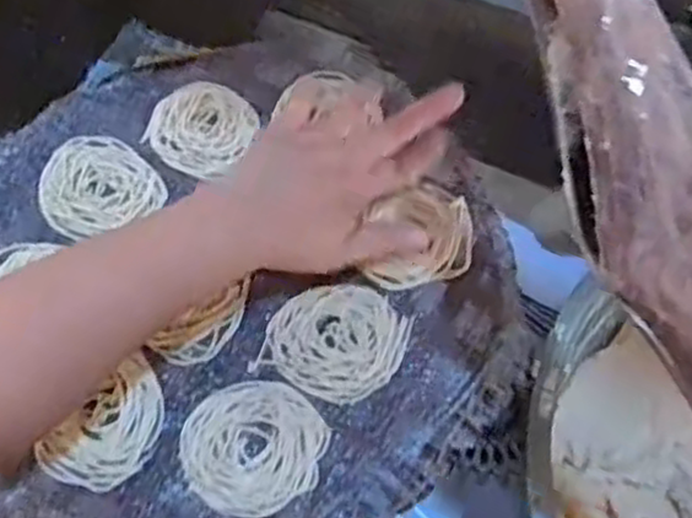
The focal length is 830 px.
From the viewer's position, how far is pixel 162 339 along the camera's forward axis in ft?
1.608

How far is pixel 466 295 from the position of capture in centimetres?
51.5

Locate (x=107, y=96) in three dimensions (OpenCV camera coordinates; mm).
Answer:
(-164, -112, 569)

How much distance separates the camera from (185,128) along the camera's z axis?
556mm

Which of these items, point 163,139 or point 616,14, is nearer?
point 616,14

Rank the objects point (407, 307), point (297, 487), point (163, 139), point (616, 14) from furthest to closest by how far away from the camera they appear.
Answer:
point (163, 139), point (407, 307), point (297, 487), point (616, 14)

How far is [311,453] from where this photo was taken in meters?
0.461

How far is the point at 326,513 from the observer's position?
1.456 feet

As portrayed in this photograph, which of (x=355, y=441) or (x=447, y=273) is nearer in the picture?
(x=355, y=441)

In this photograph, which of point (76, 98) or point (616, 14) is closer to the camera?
point (616, 14)

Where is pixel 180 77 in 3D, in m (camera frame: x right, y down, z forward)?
(-0.115, -0.126, 0.576)

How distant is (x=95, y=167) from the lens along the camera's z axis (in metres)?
0.538

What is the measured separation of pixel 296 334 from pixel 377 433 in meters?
0.076

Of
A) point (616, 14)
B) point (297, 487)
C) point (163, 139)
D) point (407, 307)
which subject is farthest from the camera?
point (163, 139)

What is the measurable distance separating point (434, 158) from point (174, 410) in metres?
0.222

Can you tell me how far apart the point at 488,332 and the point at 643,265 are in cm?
20.5

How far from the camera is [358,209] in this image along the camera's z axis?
1.602ft

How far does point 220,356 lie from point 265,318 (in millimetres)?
35

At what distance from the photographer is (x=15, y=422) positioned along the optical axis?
352 mm

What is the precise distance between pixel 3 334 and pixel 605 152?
0.821ft

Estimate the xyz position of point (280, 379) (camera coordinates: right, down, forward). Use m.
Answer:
(-0.038, 0.070, 0.481)

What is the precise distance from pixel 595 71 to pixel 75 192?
351 mm

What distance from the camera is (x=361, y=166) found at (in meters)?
0.482
